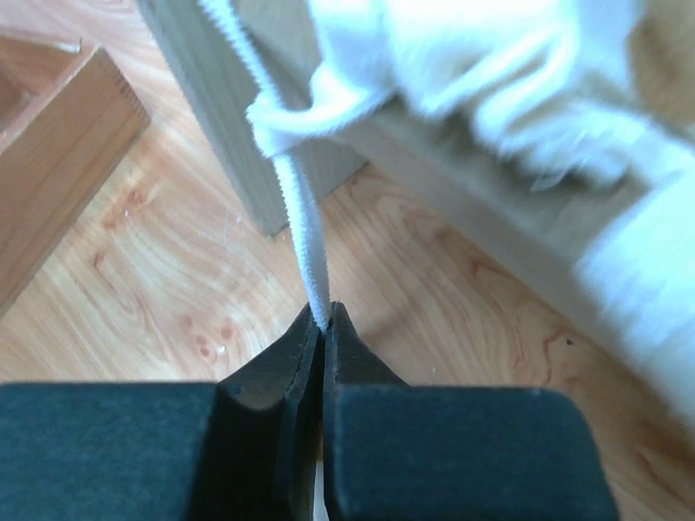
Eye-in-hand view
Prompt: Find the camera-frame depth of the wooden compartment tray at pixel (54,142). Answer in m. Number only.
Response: 0.190

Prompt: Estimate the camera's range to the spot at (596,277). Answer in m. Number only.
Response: 0.047

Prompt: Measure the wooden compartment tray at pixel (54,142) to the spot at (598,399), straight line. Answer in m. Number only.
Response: 0.250

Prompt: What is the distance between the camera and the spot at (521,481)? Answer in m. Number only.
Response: 0.029

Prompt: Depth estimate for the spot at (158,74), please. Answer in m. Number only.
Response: 0.259

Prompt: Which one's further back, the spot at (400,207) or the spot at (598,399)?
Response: spot at (400,207)

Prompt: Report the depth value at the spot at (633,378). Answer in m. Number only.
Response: 0.154

